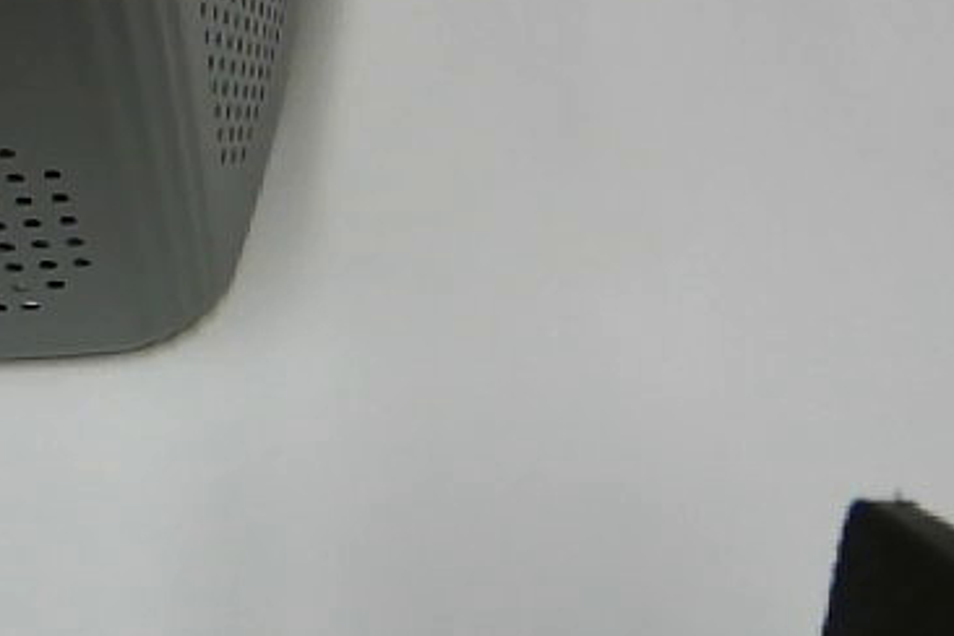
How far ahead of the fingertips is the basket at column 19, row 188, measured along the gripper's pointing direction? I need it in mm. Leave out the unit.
248
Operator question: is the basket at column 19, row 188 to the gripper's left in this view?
Yes.
